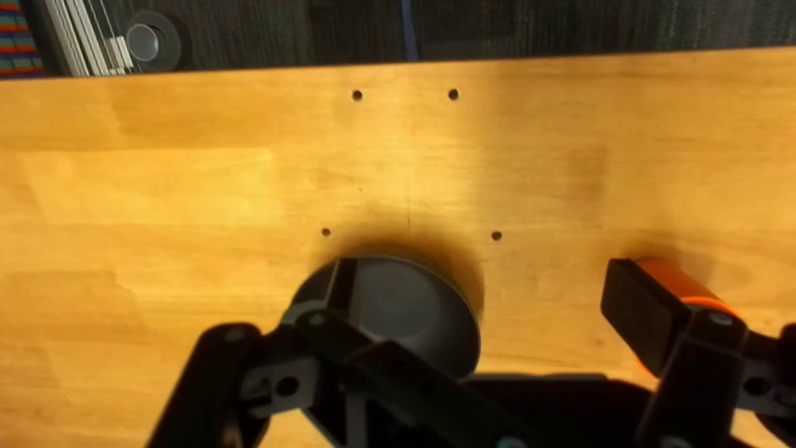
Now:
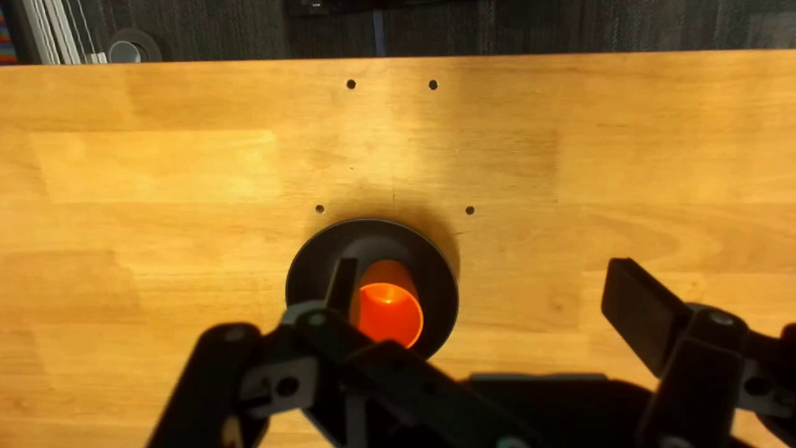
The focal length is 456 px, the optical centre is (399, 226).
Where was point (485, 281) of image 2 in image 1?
[515, 313]
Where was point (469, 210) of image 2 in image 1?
[495, 236]
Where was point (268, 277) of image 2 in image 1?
[274, 302]
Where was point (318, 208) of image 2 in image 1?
[324, 231]
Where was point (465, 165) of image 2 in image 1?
[492, 186]
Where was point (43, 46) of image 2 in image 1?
[60, 27]
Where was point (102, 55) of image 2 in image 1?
[121, 39]
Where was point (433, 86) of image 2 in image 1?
[453, 96]
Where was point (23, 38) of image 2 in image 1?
[40, 19]
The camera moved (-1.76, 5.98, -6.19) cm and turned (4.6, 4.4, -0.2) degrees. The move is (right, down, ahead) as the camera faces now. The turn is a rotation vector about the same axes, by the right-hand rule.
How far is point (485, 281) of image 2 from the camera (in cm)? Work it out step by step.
In image 1: (515, 313)
Lens distortion: small
Without the rotation = (515, 313) rotated by (-4.6, -4.4, 0.2) degrees = (480, 350)
Disparity in y = 350 - 281 = 69 px
Pixels from centre = 350 - 226 = 124 px
Depth = (focal length * move down - pixels from centre * move ahead) / disparity = (456 * 5.98 - 124 * (-6.19)) / 69 = (2726.88 - (-767.56)) / 69 = 3494.44 / 69 = 50.6 cm
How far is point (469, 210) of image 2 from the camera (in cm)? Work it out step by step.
In image 1: (495, 236)
Lens distortion: small
Without the rotation = (495, 236) rotated by (-4.6, -4.4, 0.2) degrees = (459, 273)
Disparity in y = 273 - 210 = 63 px
Pixels from centre = 273 - 226 = 47 px
Depth = (focal length * move down - pixels from centre * move ahead) / disparity = (456 * 5.98 - 47 * (-6.19)) / 63 = (2726.88 - (-290.93)) / 63 = 3017.81 / 63 = 47.9 cm
